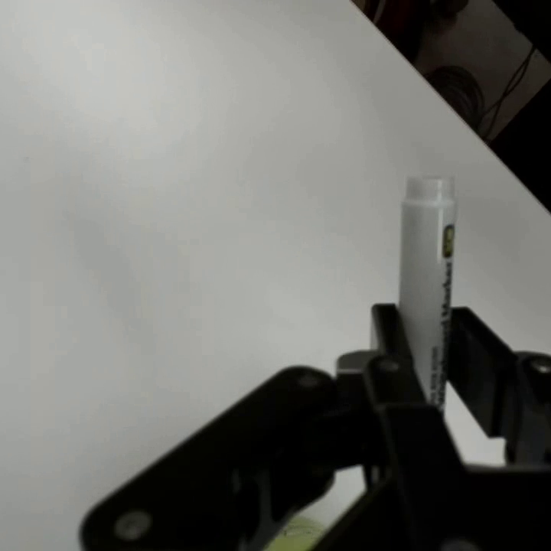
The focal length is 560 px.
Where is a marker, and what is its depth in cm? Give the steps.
Position in the image: (425, 246)
Edge pixels: (399, 291), (450, 293)
Apparent size = sqrt((450 - 399)^2 + (293 - 291)^2) = 51 px
Actual size ≈ 1.5 cm
Distance = focal length * actual size / apparent size = 560 * 1.5 / 51 = 16.5 cm
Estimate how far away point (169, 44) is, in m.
0.395
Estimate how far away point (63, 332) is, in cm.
33.2
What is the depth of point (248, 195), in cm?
37.6
